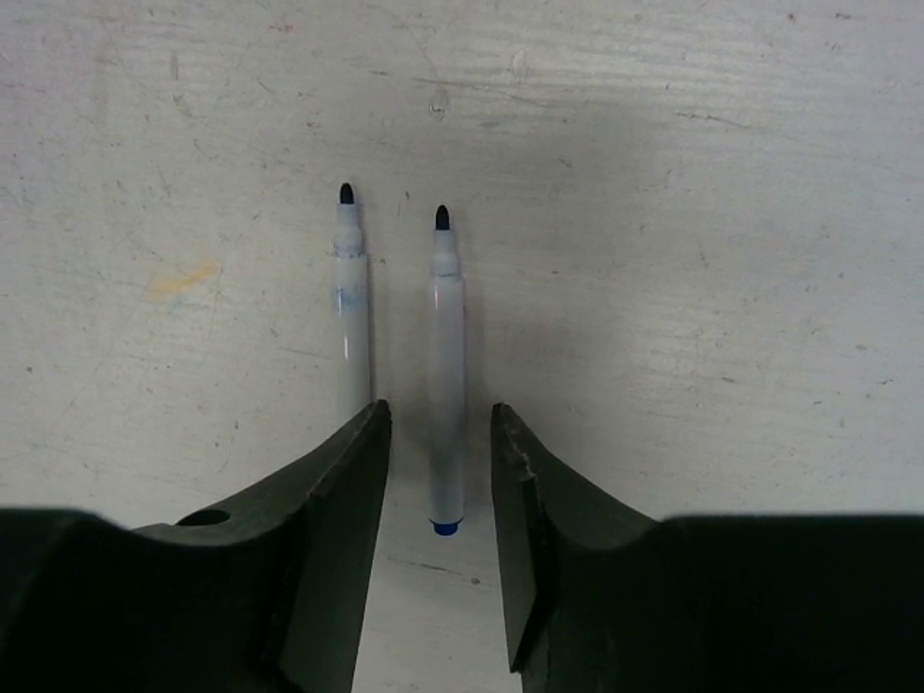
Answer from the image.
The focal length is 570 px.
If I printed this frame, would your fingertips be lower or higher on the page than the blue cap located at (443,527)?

higher

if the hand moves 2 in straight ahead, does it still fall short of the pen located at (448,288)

nope

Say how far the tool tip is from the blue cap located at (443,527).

1.4 in

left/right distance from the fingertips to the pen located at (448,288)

0.1 in right

